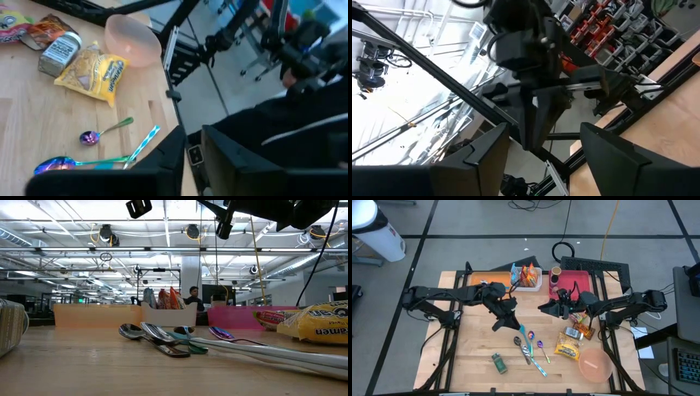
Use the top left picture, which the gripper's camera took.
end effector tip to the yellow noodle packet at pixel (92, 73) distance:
13.2 inches
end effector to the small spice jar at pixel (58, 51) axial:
10.7 inches
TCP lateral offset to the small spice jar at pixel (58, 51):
Left by 9.8 inches
